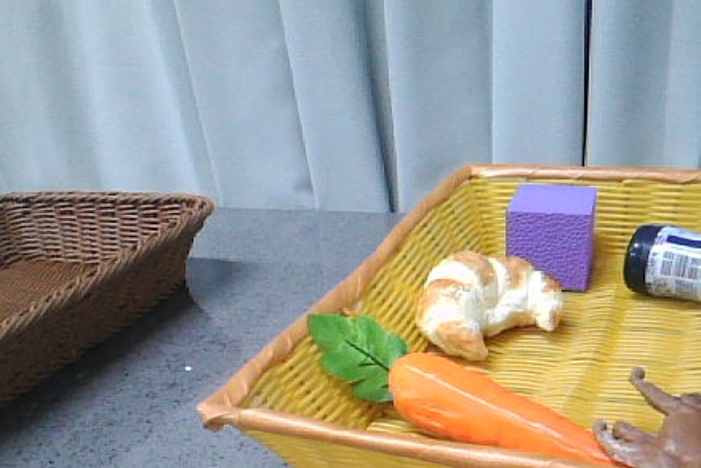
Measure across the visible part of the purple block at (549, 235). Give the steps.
True span ≈ 5.9 cm
Endpoints: (508, 233), (592, 238)
Apparent span = sqrt((592 - 508)^2 + (238 - 233)^2) = 84 px
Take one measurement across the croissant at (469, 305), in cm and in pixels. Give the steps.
True span ≈ 9.4 cm
Endpoints: (419, 299), (559, 316)
Apparent span = sqrt((559 - 419)^2 + (316 - 299)^2) = 141 px
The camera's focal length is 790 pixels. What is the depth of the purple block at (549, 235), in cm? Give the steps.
Depth = focal length * true span / apparent span = 790 * 5.9 / 84 = 55.5 cm
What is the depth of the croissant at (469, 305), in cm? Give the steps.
Depth = focal length * true span / apparent span = 790 * 9.4 / 141 = 52.7 cm
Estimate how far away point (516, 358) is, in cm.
51.5
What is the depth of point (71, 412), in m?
0.50
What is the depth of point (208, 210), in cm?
63.1
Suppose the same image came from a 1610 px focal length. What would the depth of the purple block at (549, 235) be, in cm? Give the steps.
Depth = focal length * true span / apparent span = 1610 * 5.9 / 84 = 113.1 cm
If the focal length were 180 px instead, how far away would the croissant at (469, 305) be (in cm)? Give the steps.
Depth = focal length * true span / apparent span = 180 * 9.4 / 141 = 12.0 cm
